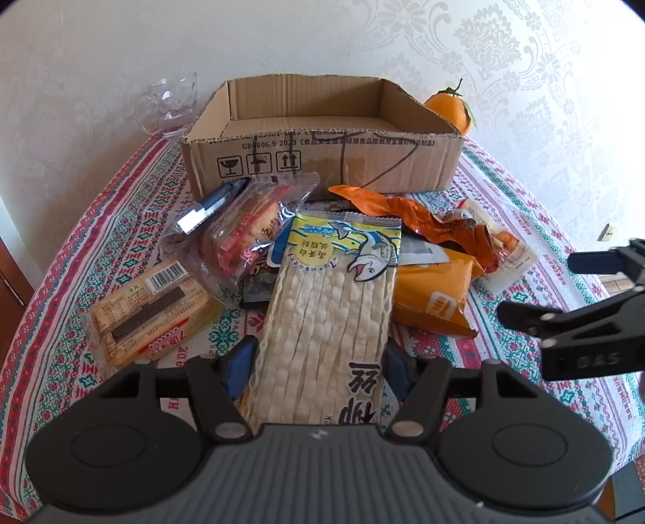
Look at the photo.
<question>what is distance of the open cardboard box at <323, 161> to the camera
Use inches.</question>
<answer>9.5</answer>
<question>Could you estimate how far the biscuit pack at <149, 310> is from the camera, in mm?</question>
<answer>158</answer>
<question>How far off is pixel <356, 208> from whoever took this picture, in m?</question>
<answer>0.217</answer>
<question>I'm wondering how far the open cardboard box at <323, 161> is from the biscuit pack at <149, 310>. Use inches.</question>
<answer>6.9</answer>
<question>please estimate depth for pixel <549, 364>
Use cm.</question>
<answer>9.7</answer>
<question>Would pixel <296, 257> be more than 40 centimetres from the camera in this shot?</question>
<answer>nope</answer>
